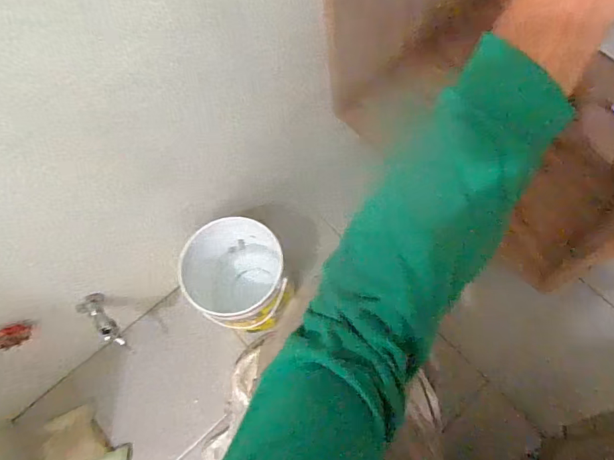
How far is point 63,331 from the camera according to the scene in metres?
0.875

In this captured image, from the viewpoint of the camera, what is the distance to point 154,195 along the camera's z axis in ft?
2.806

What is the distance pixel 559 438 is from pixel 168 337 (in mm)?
714

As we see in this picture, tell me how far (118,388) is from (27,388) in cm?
15.6

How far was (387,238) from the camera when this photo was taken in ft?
0.919

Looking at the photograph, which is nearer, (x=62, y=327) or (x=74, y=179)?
(x=74, y=179)

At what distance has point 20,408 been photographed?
0.822 metres

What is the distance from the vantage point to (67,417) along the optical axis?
829mm

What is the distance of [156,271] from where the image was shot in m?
0.879

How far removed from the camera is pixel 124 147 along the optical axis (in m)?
0.781

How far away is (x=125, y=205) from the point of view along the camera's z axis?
825 millimetres

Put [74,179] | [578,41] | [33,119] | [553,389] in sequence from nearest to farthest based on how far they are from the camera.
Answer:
[578,41], [33,119], [74,179], [553,389]

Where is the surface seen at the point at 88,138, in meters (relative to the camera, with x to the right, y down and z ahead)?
(-0.351, -0.146, 0.725)

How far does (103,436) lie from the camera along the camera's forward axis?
0.812 metres

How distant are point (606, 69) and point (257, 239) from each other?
0.711 meters

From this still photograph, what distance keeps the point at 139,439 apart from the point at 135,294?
266 millimetres

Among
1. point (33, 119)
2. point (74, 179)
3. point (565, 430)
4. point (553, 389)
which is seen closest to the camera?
point (565, 430)

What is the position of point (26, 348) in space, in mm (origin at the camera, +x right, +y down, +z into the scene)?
(-505, 218, 810)

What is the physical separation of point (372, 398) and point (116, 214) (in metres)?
0.692

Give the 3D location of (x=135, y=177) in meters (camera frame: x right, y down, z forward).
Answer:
(-0.312, -0.095, 0.813)

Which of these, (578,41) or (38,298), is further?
(38,298)

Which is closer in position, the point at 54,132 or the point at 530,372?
the point at 54,132

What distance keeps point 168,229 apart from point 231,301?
19.6cm
